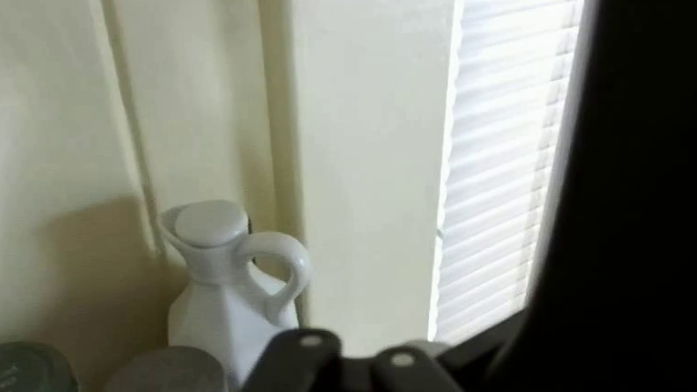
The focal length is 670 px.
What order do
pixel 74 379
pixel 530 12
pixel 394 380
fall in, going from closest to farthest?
pixel 394 380 < pixel 74 379 < pixel 530 12

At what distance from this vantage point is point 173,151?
286 mm

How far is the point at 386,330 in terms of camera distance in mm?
394

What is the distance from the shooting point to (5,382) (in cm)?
23.0

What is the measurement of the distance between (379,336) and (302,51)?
0.18 metres

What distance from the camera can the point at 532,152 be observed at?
0.56 meters

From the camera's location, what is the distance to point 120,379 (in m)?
0.26

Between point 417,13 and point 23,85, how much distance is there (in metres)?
0.16

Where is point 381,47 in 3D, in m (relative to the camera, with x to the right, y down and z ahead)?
(0.015, -0.065, 0.298)

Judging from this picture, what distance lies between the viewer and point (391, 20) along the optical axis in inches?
11.57

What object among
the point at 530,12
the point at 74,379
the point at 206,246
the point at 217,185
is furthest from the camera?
the point at 530,12

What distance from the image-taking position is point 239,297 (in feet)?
0.91

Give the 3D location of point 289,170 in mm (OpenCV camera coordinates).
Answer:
(-26, -11, 306)

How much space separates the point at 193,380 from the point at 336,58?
0.14 m

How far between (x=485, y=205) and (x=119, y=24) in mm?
366

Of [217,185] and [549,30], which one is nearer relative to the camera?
[217,185]

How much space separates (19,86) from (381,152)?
0.15 metres

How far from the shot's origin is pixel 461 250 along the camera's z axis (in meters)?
0.56

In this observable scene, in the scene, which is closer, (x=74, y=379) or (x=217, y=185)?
(x=74, y=379)

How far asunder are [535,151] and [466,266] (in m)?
0.12

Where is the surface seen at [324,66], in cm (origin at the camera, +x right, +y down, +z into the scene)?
(-0.9, -5.3, 28.6)

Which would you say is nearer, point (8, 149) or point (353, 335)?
point (8, 149)

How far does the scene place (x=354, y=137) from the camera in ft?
1.02
